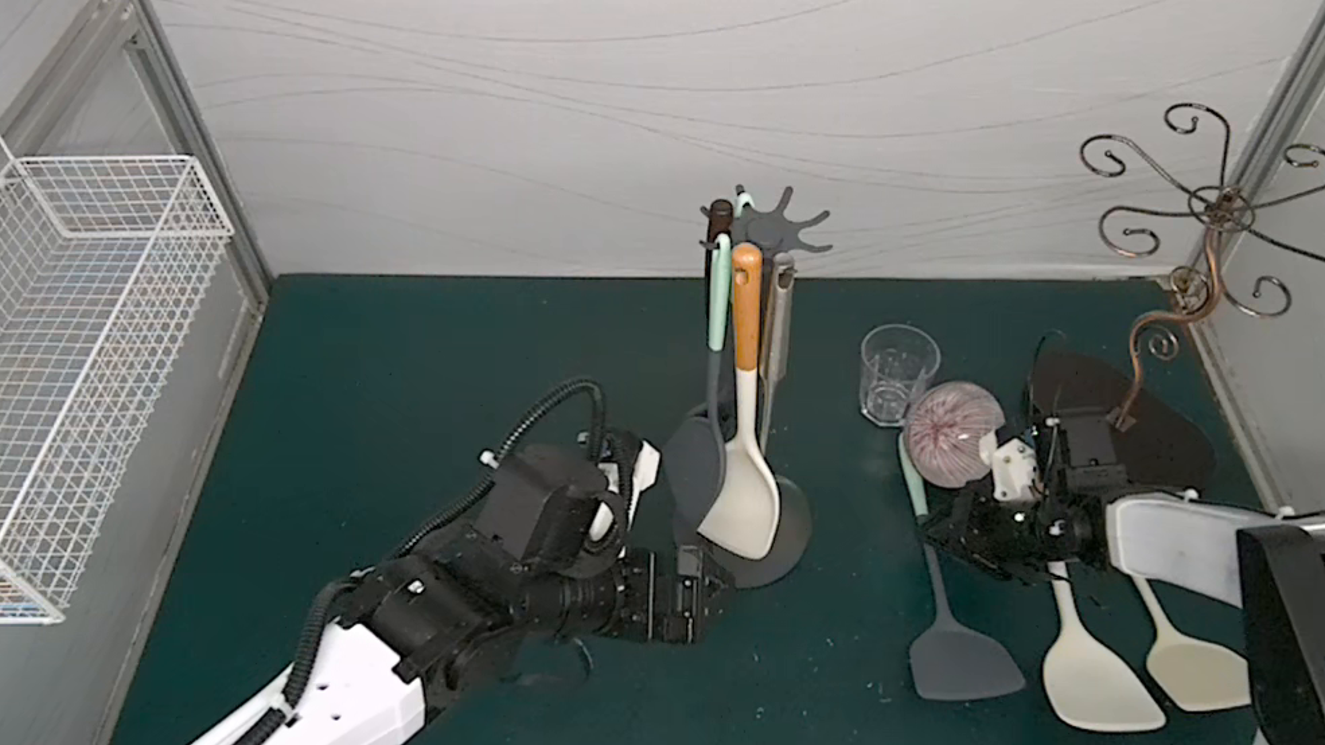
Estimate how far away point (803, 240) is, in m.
0.712
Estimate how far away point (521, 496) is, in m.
0.577
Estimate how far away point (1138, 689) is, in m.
0.879
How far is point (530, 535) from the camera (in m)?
0.574
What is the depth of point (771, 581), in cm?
97.3
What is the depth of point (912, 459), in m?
1.046
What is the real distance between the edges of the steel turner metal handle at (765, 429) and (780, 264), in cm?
17.5
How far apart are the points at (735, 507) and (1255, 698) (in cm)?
45.0
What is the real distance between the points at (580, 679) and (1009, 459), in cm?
48.9
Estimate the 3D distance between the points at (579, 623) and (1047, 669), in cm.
48.3
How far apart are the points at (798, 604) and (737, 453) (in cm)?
19.7
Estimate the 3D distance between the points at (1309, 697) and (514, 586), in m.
0.426
